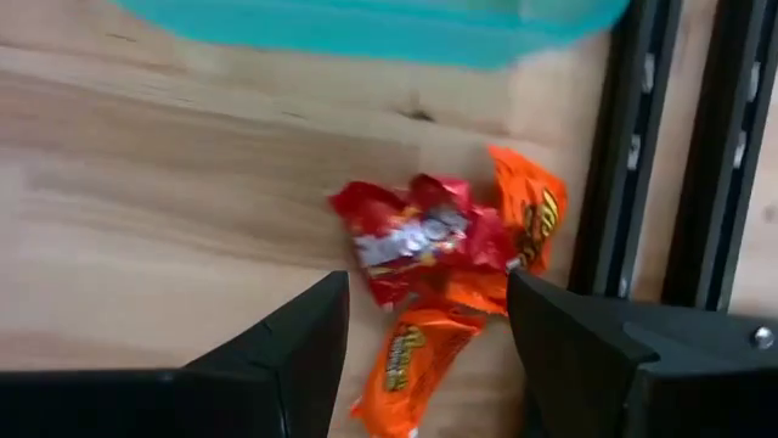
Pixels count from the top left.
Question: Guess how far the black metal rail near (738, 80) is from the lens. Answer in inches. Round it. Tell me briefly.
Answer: Its depth is about 7 in.

